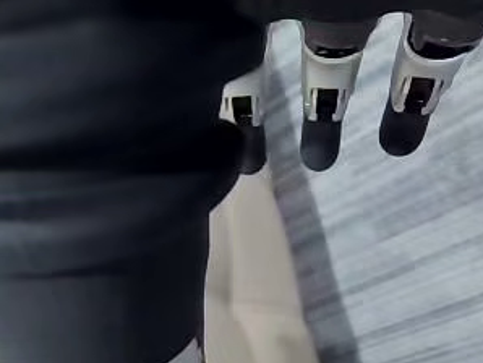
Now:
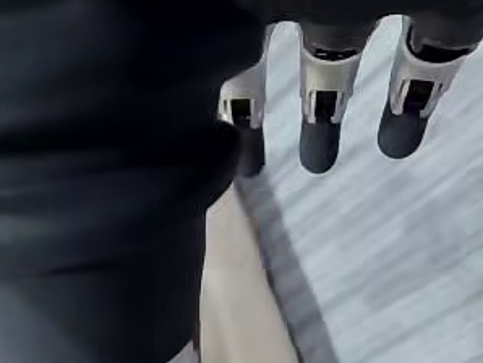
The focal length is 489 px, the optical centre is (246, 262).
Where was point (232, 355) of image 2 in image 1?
[233, 260]
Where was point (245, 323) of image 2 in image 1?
[247, 232]
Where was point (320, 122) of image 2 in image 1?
on the gripper
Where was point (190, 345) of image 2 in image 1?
on the gripper
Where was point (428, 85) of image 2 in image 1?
on the gripper
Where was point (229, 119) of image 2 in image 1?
on the gripper
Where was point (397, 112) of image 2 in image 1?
on the gripper
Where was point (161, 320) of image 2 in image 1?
on the gripper
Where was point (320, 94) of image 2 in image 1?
on the gripper
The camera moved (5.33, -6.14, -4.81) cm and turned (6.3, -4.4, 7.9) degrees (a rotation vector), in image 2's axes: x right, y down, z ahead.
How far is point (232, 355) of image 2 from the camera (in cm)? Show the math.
Match in image 1: (233, 260)
Lens distortion: small
Corrected for the turn = (233, 260) rotated by (-6.3, 4.4, -7.9) degrees = (274, 313)
Parallax in x = 274 - 232 = 42 px
Pixels from centre = 274 - 246 = 28 px
Depth = (focal length * move right - pixels from centre * move ahead) / parallax = (489 * 5.33 - 28 * (-4.81)) / 42 = (2606.37 - (-134.68)) / 42 = 2741.05 / 42 = 65.3 cm
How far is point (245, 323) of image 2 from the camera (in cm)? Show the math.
Match in image 1: (247, 232)
Lens distortion: small
Corrected for the turn = (247, 232) rotated by (-6.3, 4.4, -7.9) degrees = (284, 283)
Parallax in y = 283 - 323 = -40 px
Pixels from centre = 283 - 262 = 21 px
Depth = (focal length * move down - pixels from centre * move ahead) / parallax = (489 * (-6.14) - 21 * (-4.81)) / (-40) = (-3002.46 - (-101.01)) / (-40) = -2901.45 / (-40) = 72.5 cm
